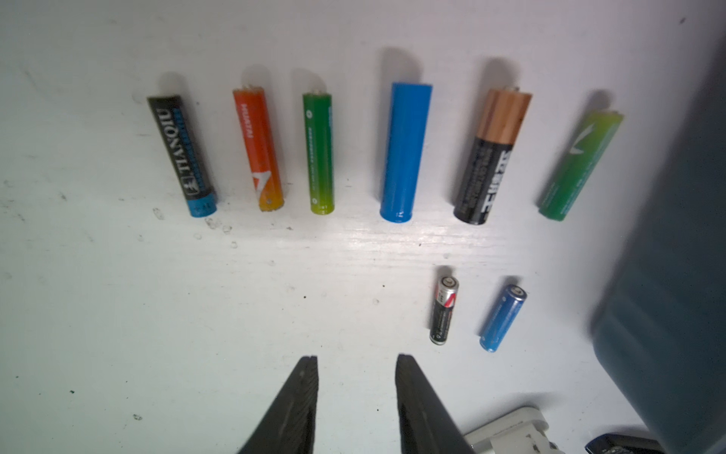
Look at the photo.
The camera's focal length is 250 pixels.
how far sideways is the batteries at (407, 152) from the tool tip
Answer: right: 0.017 metres
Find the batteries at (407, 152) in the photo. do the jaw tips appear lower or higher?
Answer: lower
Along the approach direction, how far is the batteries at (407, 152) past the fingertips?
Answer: 0.031 metres
